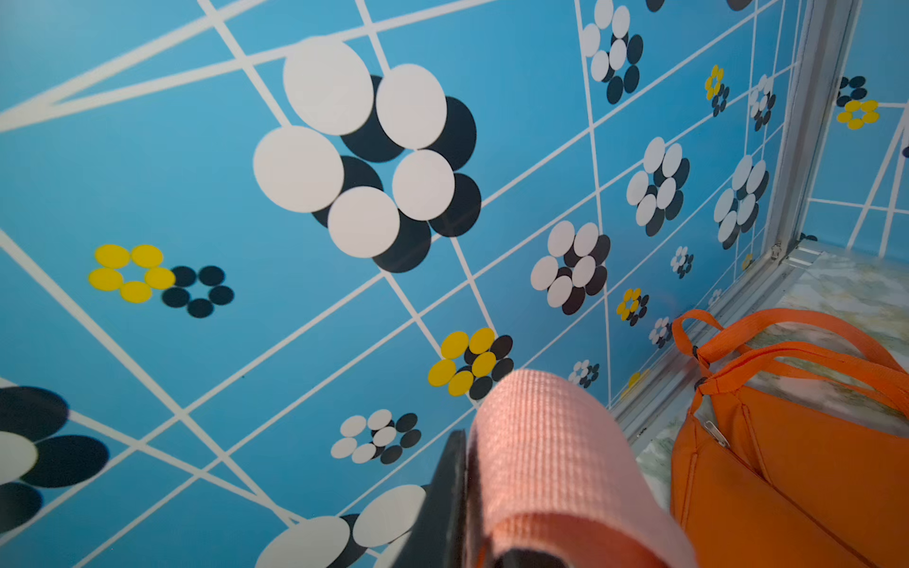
For a straight-on approach to the orange bag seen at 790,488, what lateral and vertical repositioning does the gripper need first? Give it in cm.

right by 33.3 cm / down by 25.4 cm

Tool tip moves 20 cm along its heading. Still short of the orange bag afterwards? Answer yes or no.

no

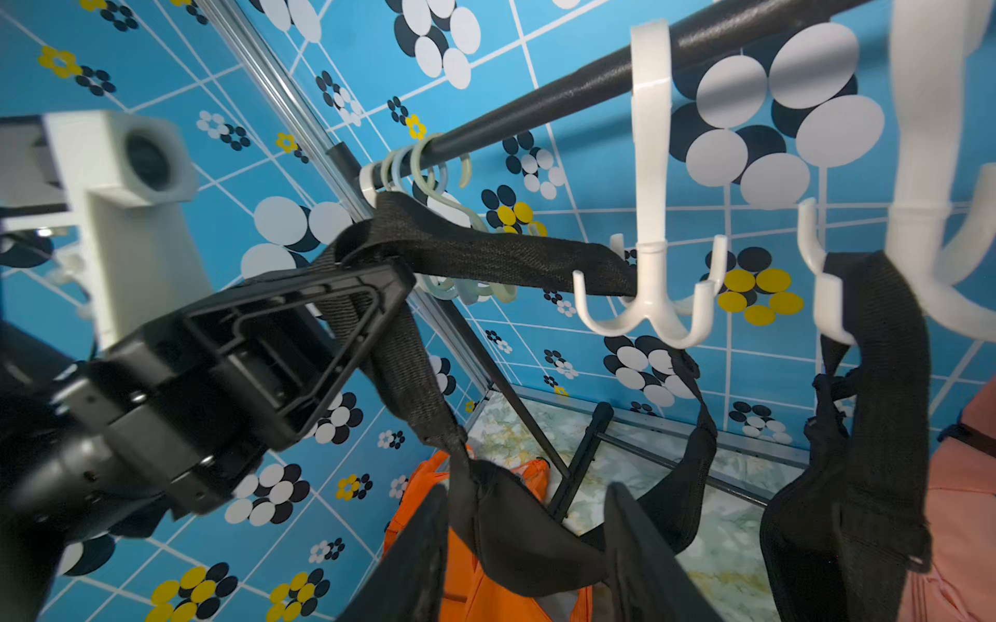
For a straight-on approach to the white hook seen at 651,305, what lateral and vertical repositioning does the gripper need first? Give it in cm.

right by 6.1 cm / up by 1.6 cm

Tool tip moves 17 cm along its heading. Still short of the white hook seen at 651,305 afterwards? Answer yes or no.

no

